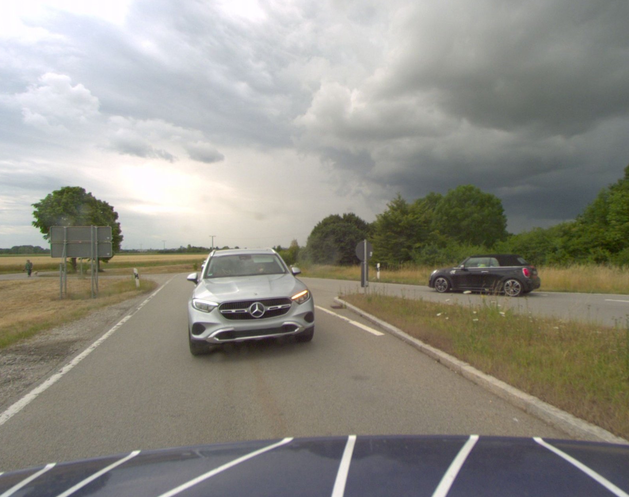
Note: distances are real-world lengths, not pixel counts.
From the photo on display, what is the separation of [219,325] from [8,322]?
915 centimetres

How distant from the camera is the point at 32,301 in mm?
15611

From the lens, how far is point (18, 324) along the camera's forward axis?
10440mm

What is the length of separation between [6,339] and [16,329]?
1.18 m

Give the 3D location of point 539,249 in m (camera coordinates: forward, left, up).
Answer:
(23.55, -15.84, -0.09)

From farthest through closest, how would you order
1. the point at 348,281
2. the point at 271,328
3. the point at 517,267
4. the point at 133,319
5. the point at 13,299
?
the point at 348,281 → the point at 13,299 → the point at 517,267 → the point at 133,319 → the point at 271,328

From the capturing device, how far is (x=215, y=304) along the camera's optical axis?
5281 millimetres

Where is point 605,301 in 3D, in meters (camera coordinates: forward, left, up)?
(10.25, -9.12, -1.66)

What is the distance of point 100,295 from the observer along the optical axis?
51.4 feet

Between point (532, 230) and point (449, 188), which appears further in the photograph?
point (449, 188)

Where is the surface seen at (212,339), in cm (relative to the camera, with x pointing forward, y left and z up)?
(503, 134, -123)

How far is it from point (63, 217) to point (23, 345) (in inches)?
1269

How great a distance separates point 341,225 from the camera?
153ft

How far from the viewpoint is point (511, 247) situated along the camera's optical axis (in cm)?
2538

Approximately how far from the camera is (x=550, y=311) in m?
8.77

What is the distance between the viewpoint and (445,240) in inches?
1123

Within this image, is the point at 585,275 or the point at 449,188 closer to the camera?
the point at 585,275

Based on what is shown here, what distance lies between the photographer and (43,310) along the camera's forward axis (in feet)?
44.0

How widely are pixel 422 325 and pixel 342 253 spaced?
37928mm

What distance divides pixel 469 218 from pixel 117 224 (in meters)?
39.3

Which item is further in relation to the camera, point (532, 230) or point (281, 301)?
point (532, 230)

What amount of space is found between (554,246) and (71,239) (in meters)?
27.3

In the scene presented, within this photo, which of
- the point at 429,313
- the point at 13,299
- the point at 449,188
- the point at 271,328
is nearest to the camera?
the point at 271,328
